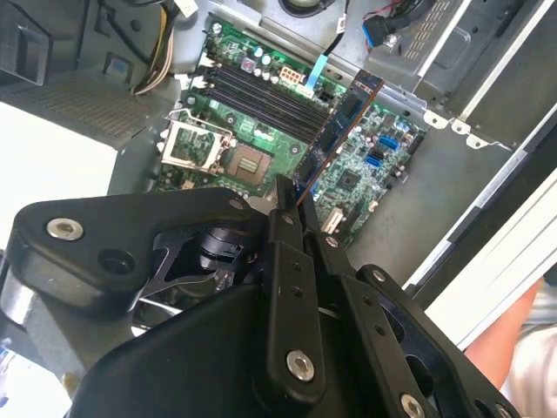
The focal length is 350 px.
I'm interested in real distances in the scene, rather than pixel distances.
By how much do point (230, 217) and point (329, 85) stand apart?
0.912ft

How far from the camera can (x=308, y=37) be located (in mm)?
335

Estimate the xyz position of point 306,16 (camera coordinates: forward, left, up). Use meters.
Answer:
(0.321, -0.027, 0.180)

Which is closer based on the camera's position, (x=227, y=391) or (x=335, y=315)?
(x=227, y=391)

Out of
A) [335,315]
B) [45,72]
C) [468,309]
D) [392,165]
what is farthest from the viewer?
[468,309]

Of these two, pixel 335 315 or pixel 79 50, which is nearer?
pixel 335 315

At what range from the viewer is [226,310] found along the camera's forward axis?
0.077 metres

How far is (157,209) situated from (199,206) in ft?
0.044

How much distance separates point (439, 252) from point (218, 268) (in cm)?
20.7

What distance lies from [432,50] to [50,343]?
239 millimetres

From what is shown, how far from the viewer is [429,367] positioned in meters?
0.090

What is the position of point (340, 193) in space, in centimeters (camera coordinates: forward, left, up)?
(40.1, -7.3, 1.7)

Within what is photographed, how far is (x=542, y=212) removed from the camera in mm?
438

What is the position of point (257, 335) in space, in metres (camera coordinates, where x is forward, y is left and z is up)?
(0.072, 0.004, -0.027)

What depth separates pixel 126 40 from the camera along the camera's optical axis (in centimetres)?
33.0

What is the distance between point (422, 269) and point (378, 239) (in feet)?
0.392

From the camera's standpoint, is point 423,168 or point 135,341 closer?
point 135,341

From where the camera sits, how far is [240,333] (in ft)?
0.240

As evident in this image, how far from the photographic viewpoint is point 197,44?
33.3 centimetres

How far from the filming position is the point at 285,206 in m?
0.132

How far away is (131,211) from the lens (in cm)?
8.5

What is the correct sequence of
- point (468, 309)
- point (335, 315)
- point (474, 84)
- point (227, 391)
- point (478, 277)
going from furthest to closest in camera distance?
point (468, 309)
point (478, 277)
point (474, 84)
point (335, 315)
point (227, 391)

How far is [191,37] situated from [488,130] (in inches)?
11.02
